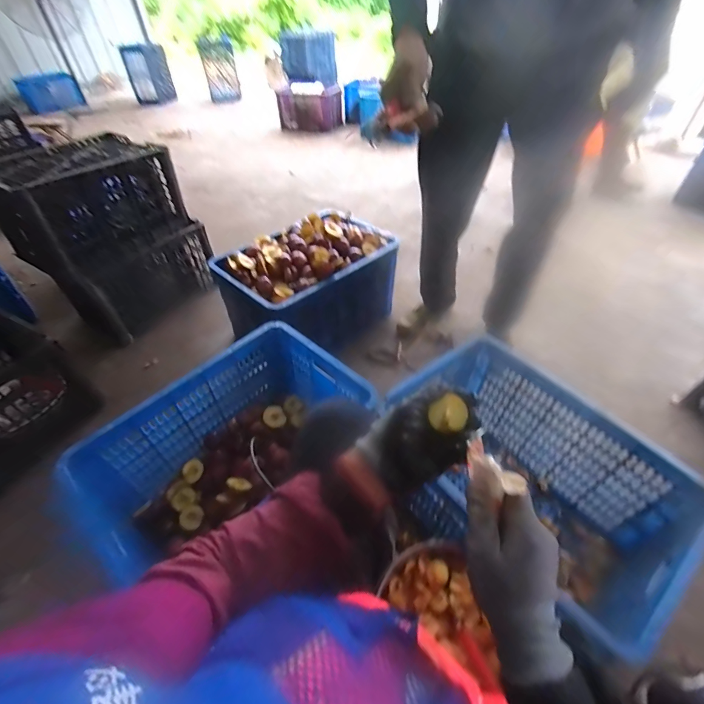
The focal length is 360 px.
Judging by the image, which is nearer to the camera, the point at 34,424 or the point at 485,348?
the point at 485,348

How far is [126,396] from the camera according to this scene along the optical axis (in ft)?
3.85

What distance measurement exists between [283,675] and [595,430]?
2.616 feet

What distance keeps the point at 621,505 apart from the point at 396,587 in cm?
56.8

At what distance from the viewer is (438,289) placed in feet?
4.21

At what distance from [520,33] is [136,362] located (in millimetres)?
1368

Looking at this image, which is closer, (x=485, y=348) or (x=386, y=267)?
(x=485, y=348)

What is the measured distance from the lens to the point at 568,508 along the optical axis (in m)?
0.92

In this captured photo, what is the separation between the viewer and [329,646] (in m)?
0.26

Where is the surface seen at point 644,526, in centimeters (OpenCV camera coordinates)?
(63.3, 37.7, 78.0)

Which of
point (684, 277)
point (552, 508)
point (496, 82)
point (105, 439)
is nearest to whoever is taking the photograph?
point (105, 439)

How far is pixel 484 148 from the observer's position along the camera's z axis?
3.049 feet

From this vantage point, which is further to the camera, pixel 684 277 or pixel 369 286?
pixel 684 277

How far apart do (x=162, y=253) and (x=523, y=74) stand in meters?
1.34

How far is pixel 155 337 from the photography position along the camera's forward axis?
1.25m

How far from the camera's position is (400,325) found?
139.6 cm

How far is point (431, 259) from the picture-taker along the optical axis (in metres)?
1.20

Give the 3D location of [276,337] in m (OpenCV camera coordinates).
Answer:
(-0.203, -0.038, 0.970)

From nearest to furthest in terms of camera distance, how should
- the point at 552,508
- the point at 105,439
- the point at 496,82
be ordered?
the point at 105,439
the point at 496,82
the point at 552,508

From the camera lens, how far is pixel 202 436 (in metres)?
0.94

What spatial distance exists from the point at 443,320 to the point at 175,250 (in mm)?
1094

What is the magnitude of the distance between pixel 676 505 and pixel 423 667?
0.72 metres

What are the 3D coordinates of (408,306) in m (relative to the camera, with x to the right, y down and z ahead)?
(0.263, -0.215, 1.691)
